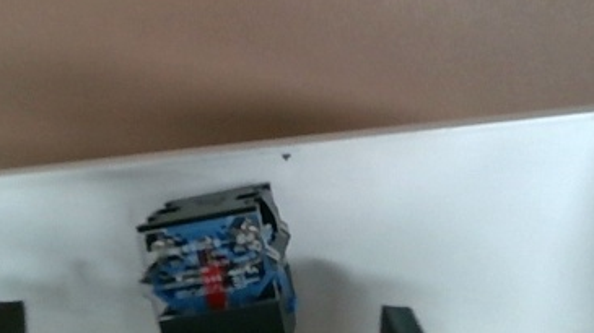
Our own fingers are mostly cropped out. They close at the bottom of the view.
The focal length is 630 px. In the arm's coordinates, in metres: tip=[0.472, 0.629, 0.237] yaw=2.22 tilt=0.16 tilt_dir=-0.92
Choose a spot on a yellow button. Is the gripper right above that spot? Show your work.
Yellow button: at (222, 301)
Spot straight below the gripper: (218, 299)
Gap right in the image ≈ 0.000 m
Gap up in the image ≈ -0.001 m
Image right, in the arm's axes = (cos(yaw), sin(yaw)) = (cos(2.22), sin(2.22)) = (-0.605, 0.797)
Image up, in the arm's axes = (-sin(yaw), cos(yaw)) = (-0.797, -0.605)
Move = gap right × image right + gap up × image up = 0.000 × (-0.605, 0.797) + (-0.001) × (-0.797, -0.605) = (0.001, 0.001) m
Goal = tip + move = (0.472, 0.629) + (0.001, 0.001) = (0.473, 0.630) m
Distance to move = √(0.001² + 0.001²) = 0.001 m
Lined up (within 0.02 m)? 0.001 < 0.02, so yes
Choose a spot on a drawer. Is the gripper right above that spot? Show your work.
Drawer: at (458, 135)
Spot straight below the gripper: (218, 299)
Gap right in the image ≈ 0.067 m
Gap up in the image ≈ 0.043 m
Image right, in the arm's axes = (cos(yaw), sin(yaw)) = (cos(2.22), sin(2.22)) = (-0.605, 0.797)
Image up, in the arm's axes = (-sin(yaw), cos(yaw)) = (-0.797, -0.605)
Move = gap right × image right + gap up × image up = 0.067 × (-0.605, 0.797) + 0.043 × (-0.797, -0.605) = (-0.075, 0.027) m
Goal = tip + move = (0.472, 0.629) + (-0.075, 0.027) = (0.397, 0.656) m
Distance to move = √((-0.075)² + 0.027²) = 0.080 m
Lined up (within 0.02 m)? 0.080 ≥ 0.02, so no
